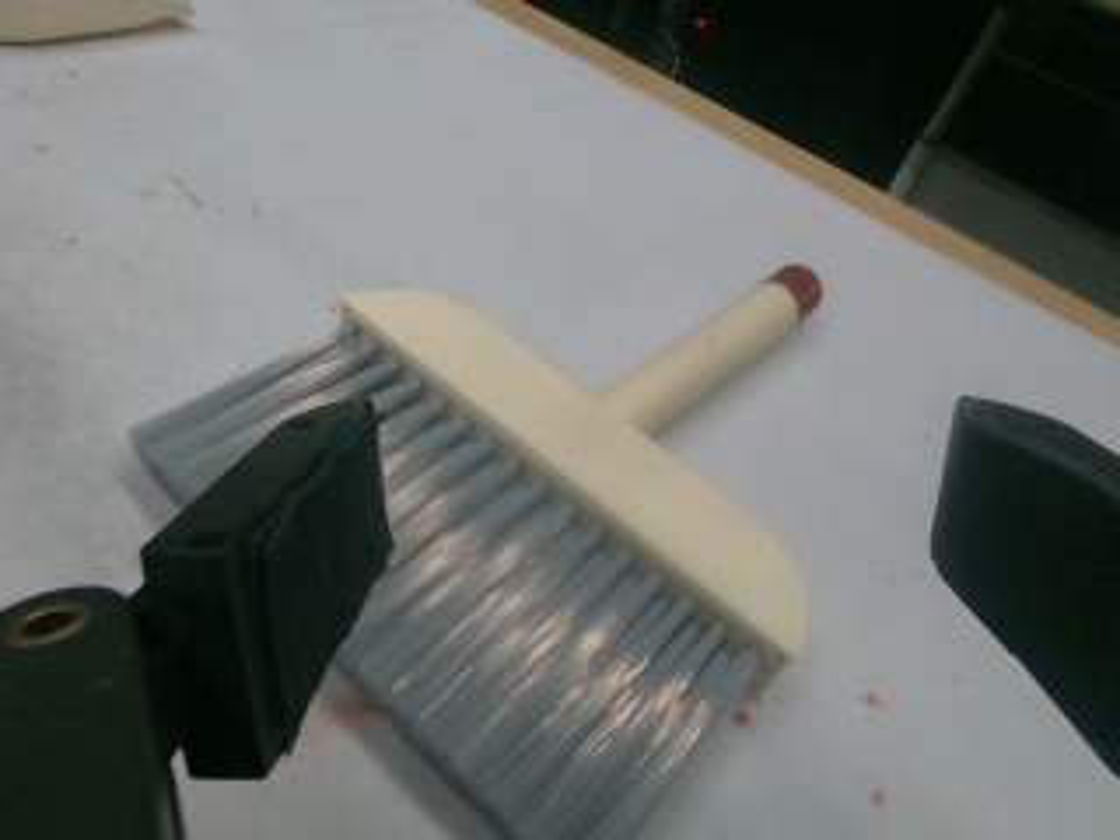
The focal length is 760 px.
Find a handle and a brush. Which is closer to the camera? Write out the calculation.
Handle: at (666, 386), depth ≈ 24.2 cm
Brush: at (582, 617), depth ≈ 18.0 cm
Depths: 18.0 < 24.2
Answer: brush
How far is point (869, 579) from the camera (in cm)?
23.2
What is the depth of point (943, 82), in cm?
150.3
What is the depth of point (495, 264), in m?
0.299
